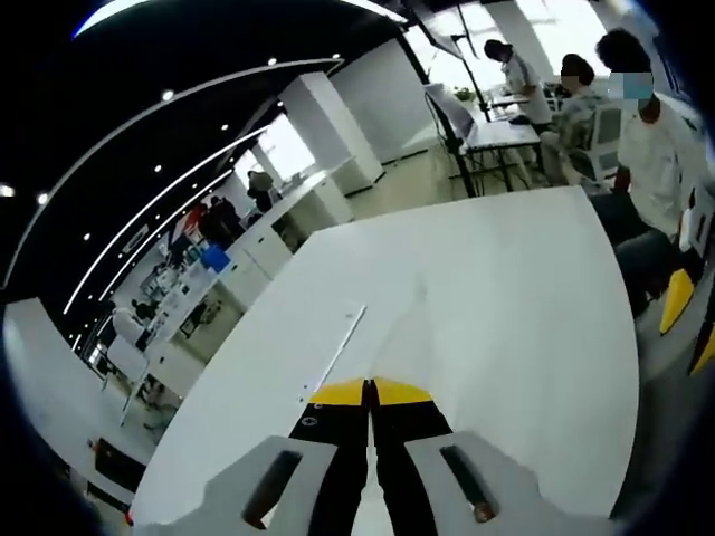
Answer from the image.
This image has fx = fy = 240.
> Estimate depth: pixel (507, 413).
I'd say 224 millimeters.
> Say whether pixel (326, 261) sits closer to the lens than pixel (287, 410) does.
no
> I need to know if pixel (492, 360) is closer than 500 millimeters to the camera.
yes
> What's the distance between pixel (492, 360) and pixel (527, 289)?
About 157 millimeters, straight-line.
> Can you tell me which is farther away, pixel (419, 96) or pixel (527, 289)?
I'd go with pixel (419, 96).
> Find the distance between pixel (229, 363) and the camera.
Roughly 494 millimeters.
